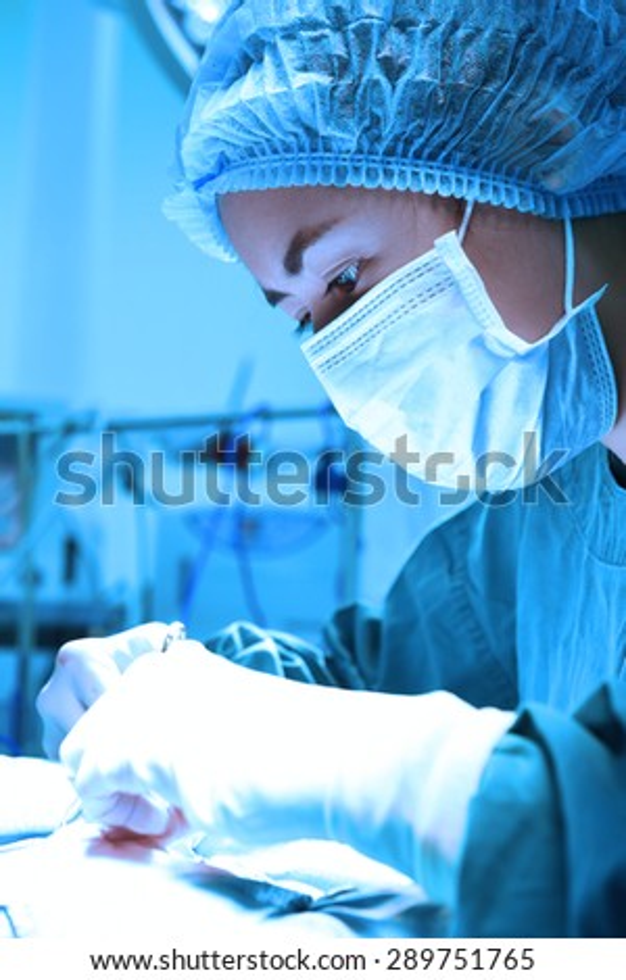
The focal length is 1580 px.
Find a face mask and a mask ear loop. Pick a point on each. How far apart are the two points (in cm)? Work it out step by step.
Face mask: at (466, 376), depth ~ 71.9 cm
Mask ear loop: at (568, 265), depth ~ 71.0 cm
Gap in the image plane ~ 6.7 cm
Depth gap = 71.9 - 71.0 = 0.9 cm
Straight-line distance = sqrt(gap in the image plane**2 + depth gap**2) = sqrt(6.7**2 + 0.9**2) = 6.8 cm
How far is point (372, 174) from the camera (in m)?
0.702
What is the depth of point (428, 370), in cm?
72.4
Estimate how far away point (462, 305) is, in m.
0.705
